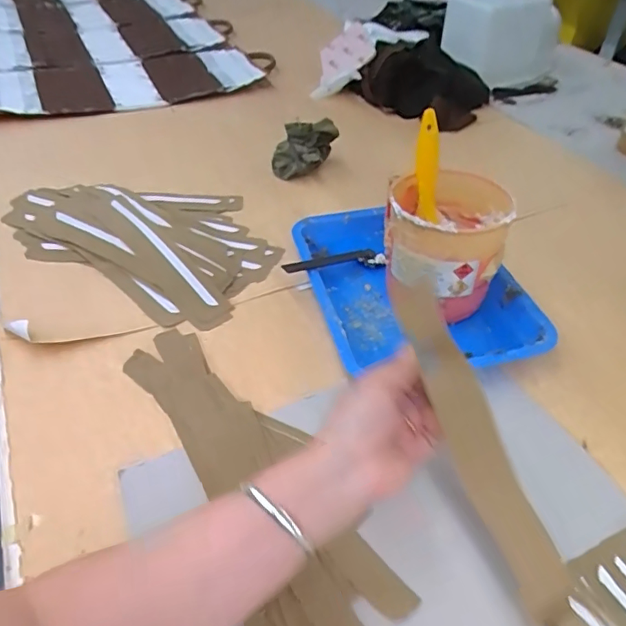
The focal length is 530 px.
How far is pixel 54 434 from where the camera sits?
0.458 meters

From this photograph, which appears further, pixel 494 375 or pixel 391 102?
pixel 391 102

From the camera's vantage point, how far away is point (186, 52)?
111.2 cm

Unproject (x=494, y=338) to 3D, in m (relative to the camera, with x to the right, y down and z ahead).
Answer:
(0.185, 0.026, 0.538)

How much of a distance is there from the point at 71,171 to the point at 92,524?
0.803 meters

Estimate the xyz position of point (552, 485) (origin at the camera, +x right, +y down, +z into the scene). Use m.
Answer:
(0.202, 0.146, 0.446)

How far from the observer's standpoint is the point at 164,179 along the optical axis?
1.096m

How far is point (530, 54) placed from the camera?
1.011 metres

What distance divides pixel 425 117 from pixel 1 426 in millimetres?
486

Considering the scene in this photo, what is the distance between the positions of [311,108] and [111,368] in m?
0.648

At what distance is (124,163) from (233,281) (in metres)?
0.559

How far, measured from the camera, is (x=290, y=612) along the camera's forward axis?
35.4 centimetres

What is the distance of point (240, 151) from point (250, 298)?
0.568m

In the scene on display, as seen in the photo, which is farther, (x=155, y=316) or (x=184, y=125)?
(x=184, y=125)

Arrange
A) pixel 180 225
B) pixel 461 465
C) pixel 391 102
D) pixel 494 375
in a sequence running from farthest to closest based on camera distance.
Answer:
pixel 391 102, pixel 180 225, pixel 494 375, pixel 461 465

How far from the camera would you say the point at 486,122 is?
3.045 feet

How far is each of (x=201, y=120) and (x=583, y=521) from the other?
89.9 cm

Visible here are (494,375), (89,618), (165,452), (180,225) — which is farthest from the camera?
(180,225)

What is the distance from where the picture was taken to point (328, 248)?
2.168ft

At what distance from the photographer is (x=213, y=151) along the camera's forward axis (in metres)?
1.058

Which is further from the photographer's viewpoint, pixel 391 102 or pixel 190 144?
pixel 190 144

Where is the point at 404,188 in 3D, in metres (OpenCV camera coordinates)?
(0.098, -0.133, 0.563)

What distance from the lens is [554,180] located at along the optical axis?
2.512 feet
